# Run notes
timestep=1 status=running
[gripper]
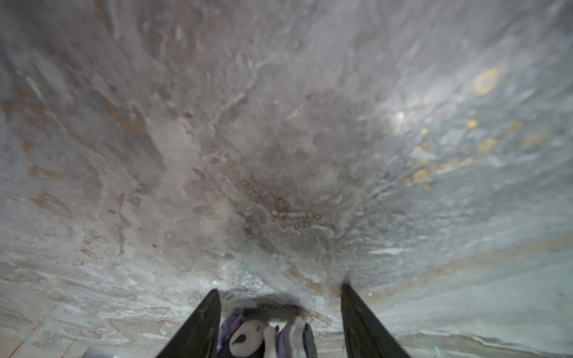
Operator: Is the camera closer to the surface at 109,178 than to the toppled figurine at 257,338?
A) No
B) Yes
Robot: B)
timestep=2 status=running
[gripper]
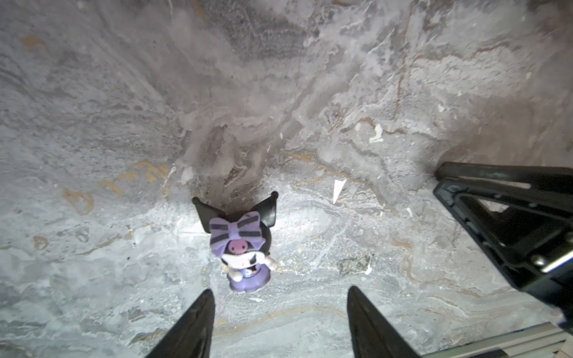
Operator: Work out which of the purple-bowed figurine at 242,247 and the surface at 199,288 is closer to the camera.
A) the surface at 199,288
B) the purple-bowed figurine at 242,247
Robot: B)
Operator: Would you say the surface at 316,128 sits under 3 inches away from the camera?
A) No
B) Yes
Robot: A)
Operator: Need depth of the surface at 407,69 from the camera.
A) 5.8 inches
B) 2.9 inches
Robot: A)
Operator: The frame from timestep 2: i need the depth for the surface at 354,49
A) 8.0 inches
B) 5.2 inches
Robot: B)
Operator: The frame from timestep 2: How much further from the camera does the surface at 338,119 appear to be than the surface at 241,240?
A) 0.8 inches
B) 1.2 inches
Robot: B)
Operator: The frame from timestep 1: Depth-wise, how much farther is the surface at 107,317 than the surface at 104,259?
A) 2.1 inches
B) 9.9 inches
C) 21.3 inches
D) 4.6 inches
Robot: A)
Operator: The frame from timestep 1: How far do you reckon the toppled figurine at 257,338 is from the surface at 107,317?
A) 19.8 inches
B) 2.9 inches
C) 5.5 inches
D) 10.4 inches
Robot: C)
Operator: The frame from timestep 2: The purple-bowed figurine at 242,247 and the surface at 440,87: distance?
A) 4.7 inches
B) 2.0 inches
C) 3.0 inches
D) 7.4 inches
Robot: D)
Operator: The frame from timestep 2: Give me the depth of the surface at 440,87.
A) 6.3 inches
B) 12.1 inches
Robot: A)
